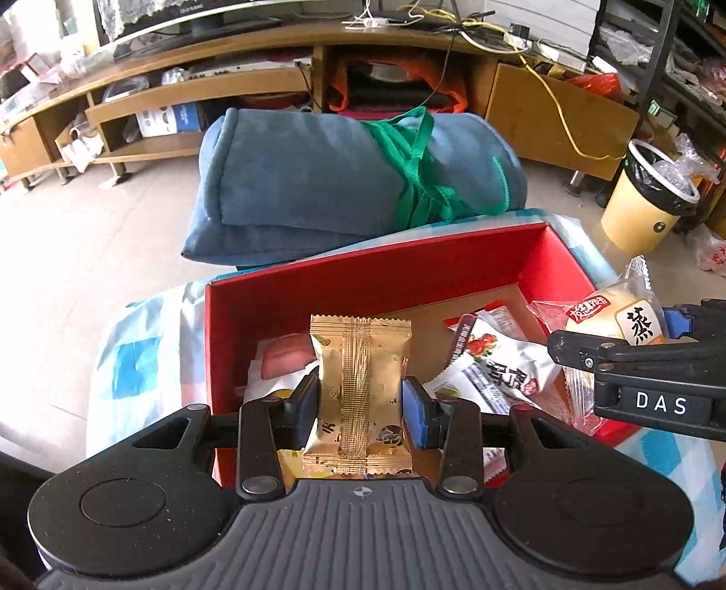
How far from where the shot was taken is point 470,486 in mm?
60

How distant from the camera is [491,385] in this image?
0.698 ft

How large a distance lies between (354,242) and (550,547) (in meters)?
0.30

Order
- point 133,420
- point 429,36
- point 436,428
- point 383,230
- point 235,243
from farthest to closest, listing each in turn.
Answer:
point 429,36 → point 383,230 → point 235,243 → point 133,420 → point 436,428

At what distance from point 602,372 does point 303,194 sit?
252 millimetres

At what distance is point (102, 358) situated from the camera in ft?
0.81

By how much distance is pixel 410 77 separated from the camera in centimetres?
68.7

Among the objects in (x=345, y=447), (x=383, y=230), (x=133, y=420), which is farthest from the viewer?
(x=383, y=230)

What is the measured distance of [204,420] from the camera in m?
0.08

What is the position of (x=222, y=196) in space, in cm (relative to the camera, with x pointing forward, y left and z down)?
(25.0, 11.4, -8.9)

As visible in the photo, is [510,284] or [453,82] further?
[453,82]

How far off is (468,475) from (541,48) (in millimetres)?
1005

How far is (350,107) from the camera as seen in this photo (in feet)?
2.29

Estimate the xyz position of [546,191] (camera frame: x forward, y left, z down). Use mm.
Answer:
(860, -546, -342)

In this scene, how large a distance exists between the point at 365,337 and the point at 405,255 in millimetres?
104

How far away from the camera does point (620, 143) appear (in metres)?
0.61

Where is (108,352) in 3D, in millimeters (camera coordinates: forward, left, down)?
(251, 237, 43)

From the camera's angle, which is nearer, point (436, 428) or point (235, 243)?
point (436, 428)

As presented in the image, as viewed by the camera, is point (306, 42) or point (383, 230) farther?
point (306, 42)

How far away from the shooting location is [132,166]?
0.87 m

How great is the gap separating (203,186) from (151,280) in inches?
19.80

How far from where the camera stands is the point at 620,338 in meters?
0.13
